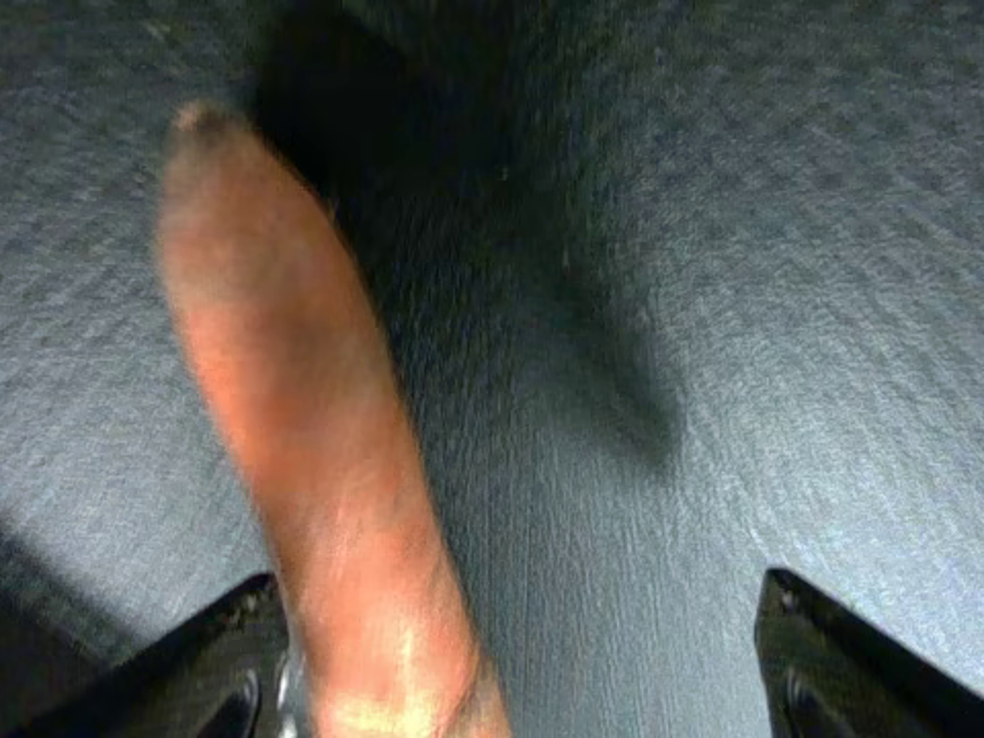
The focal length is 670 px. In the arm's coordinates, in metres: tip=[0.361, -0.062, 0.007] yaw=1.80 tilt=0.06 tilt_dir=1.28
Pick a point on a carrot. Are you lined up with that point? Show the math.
Carrot: at (312, 452)
Where the gripper would land: (514, 519)
Offset right in the picture ≈ -0.024 m
Offset up in the picture ≈ 0.029 m
Picture right, in the arm's axes = (cos(yaw), sin(yaw)) = (cos(1.80), sin(1.80)) = (-0.227, 0.974)
Picture up, in the arm's axes = (-sin(yaw), cos(yaw)) = (-0.974, -0.227)
Move = offset right * picture right + offset up * picture up = -0.024 * (-0.227, 0.974) + 0.029 * (-0.974, -0.227) = (-0.023, -0.030) m
Target = tip + move = (0.361, -0.062) + (-0.023, -0.030) = (0.338, -0.092) m
Length of the move = sqrt((-0.023)^2 + (-0.030)^2) = 0.038 m
Lined up (within 0.02 m)? 0.038 >= 0.02, so no
